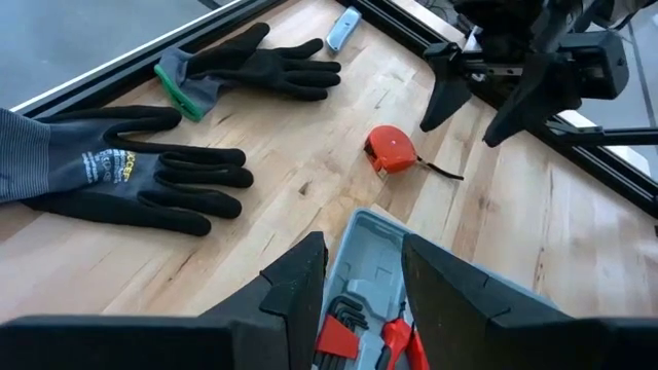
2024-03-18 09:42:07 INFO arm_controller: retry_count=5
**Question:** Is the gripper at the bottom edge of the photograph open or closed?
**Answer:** It is open.

**Question:** Estimate, in the real 3D scene, the distance from pixel x=70, y=57 to pixel x=397, y=248.
**Answer:** 146.2 cm

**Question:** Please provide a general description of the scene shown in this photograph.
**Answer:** The photograph shows a light wooden work surface with dark edging, on which lie a pair of dark work gloves, a red tape measure and a small blue and grey object. A grey-blue tray holding black and red items sits near the bottom, between the dark fingers of the gripper. Part of another black robotic gripper is visible at the upper right.

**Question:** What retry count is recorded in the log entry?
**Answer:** The recorded retry count is 5.

**Question:** Next, the distance between pixel x=171, y=17 and the red tape measure seen at x=392, y=151.
**Answer:** 157.2 cm

